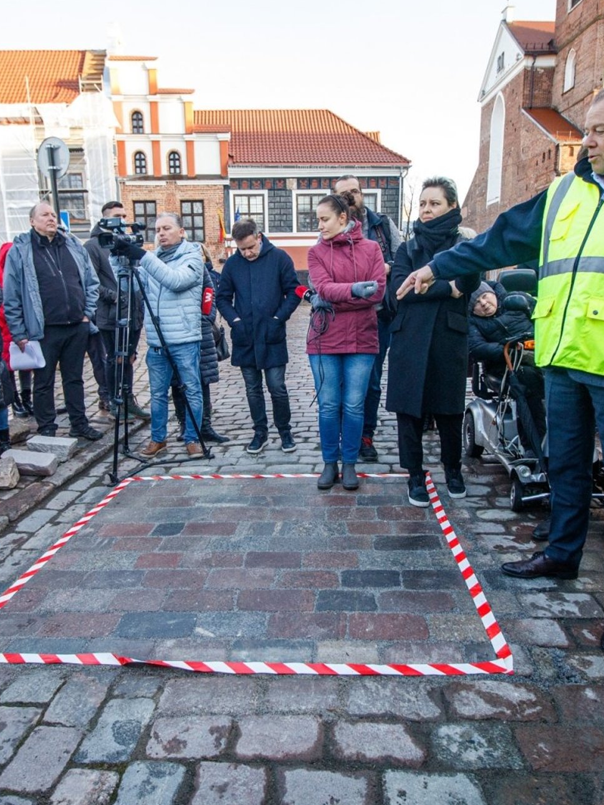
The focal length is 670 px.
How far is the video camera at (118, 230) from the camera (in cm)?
502.7
